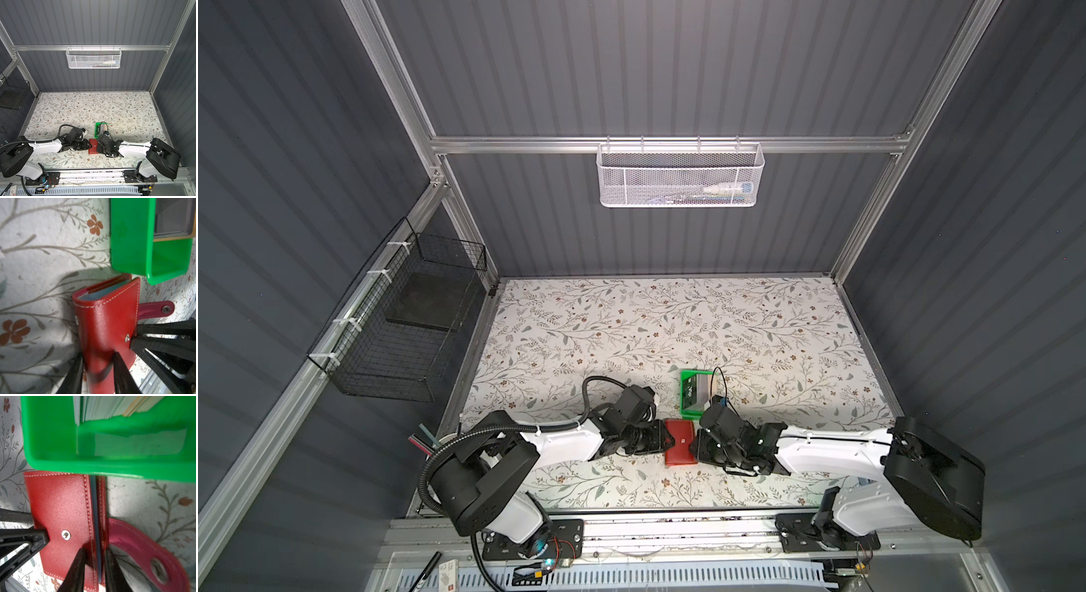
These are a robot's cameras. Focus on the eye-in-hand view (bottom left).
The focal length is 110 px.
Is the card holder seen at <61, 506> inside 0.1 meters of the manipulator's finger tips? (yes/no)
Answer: Yes.
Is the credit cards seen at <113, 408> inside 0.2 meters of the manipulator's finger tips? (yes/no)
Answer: Yes.
